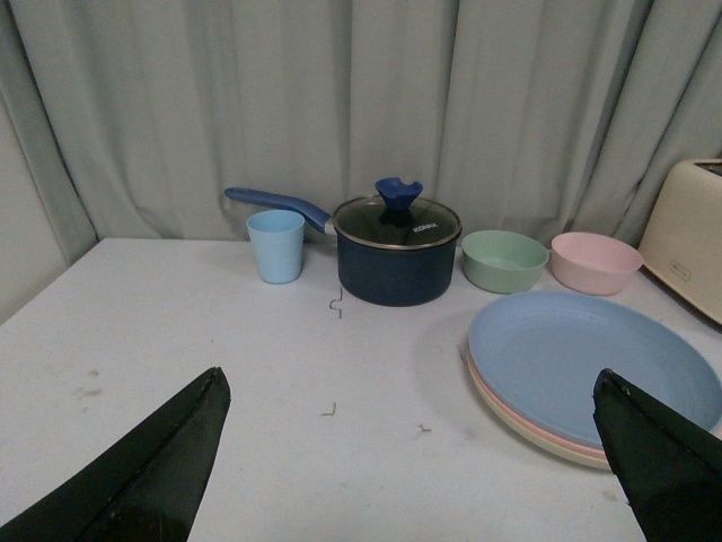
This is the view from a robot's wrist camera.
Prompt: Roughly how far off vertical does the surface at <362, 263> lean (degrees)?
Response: ~6 deg

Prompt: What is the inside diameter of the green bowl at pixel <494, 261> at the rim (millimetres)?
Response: ~110 millimeters

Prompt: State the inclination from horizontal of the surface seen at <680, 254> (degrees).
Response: ~88 deg

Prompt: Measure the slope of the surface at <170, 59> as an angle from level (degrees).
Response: ~86 deg

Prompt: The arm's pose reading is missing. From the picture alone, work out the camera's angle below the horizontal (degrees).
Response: ~30 deg

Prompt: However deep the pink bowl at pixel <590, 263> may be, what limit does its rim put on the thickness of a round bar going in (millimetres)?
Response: ~108 millimeters

